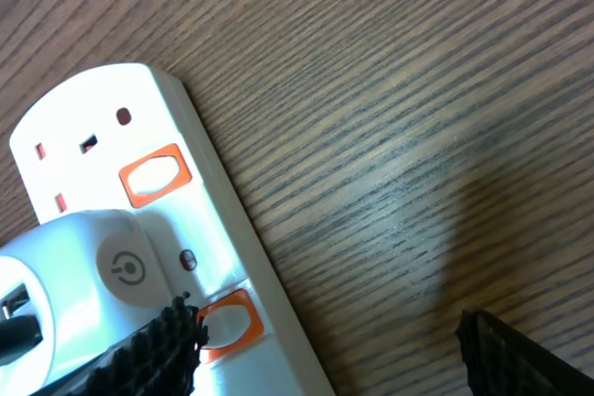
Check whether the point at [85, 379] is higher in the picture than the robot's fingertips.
No
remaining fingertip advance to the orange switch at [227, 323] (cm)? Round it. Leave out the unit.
1
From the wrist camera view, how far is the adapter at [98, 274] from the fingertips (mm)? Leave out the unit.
59
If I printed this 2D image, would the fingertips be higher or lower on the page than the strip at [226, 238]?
Lower
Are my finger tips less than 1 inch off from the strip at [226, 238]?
No
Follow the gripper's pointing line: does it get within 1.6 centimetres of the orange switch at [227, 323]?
No
